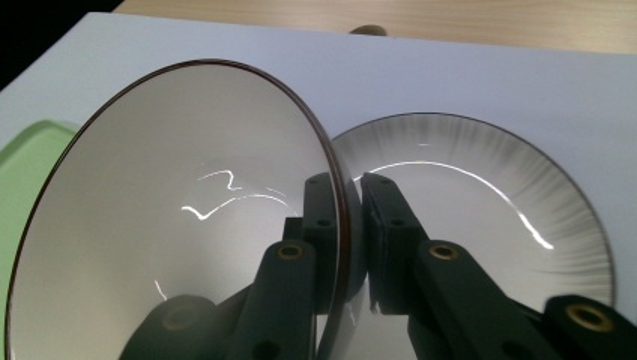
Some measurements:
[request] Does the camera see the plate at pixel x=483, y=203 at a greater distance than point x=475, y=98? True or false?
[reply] false
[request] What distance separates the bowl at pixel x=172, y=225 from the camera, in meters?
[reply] Roughly 0.157 meters from the viewpoint.
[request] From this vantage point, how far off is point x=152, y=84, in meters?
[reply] The camera is 0.123 meters from point x=152, y=84.
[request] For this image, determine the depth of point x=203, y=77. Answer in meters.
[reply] 0.110 meters, roughly.
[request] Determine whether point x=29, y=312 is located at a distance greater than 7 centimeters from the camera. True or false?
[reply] true
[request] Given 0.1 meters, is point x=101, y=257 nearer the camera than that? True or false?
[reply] false
